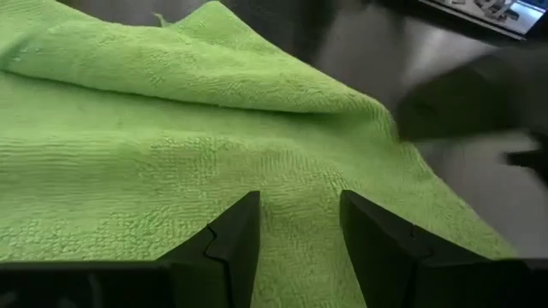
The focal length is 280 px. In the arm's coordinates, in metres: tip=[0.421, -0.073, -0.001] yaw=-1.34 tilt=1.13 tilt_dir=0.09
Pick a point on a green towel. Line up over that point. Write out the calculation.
Green towel: at (164, 119)
Going straight down, the gripper lands at: (295, 215)
Offset right in the image ≈ -0.064 m
Offset up in the image ≈ 0.045 m
Image right, in the arm's axes = (cos(yaw), sin(yaw)) = (cos(-1.34), sin(-1.34)) = (0.229, -0.973)
Image up, in the arm's axes = (-sin(yaw), cos(yaw)) = (0.973, 0.229)
Move = offset right × image right + offset up × image up = -0.064 × (0.229, -0.973) + 0.045 × (0.973, 0.229) = (0.029, 0.073) m
New position = tip + move = (0.421, -0.073) + (0.029, 0.073) = (0.450, 0.000) m
Length of the move = √(0.029² + 0.073²) = 0.079 m
Lined up to begin with (within 0.02 m)? 0.079 ≥ 0.02, so no
